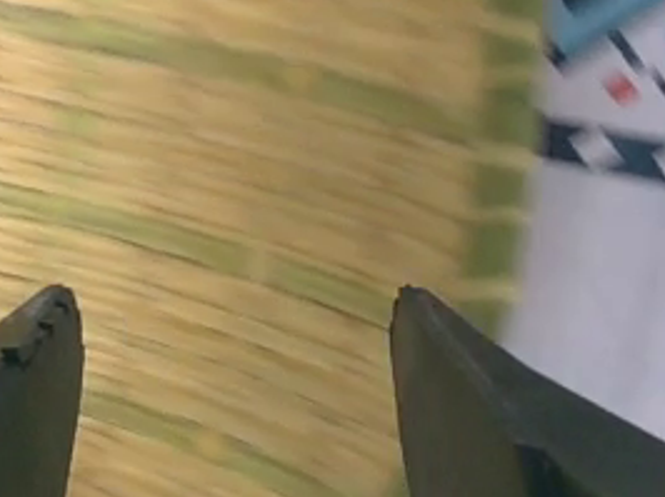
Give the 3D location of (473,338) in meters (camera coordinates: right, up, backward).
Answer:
(0.017, -0.011, -0.122)

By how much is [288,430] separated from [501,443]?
0.472 feet

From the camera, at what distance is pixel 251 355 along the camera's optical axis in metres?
0.234

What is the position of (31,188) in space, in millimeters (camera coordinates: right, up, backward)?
(-75, 15, -236)

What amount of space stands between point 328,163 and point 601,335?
2.87 inches

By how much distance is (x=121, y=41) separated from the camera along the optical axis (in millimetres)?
226

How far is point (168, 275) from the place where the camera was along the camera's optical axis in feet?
0.775

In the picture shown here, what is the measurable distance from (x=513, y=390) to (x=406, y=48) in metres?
0.120

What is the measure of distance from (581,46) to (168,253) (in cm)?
10.7

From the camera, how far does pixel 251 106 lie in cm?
22.5

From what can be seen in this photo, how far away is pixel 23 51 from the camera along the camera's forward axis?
0.227 m

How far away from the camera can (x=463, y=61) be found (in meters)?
0.203

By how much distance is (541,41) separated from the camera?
191 mm

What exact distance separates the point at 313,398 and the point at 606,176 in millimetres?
83

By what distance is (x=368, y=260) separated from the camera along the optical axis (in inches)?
8.76

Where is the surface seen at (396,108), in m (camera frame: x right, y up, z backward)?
(0.014, 0.031, -0.214)

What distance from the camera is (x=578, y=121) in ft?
0.723
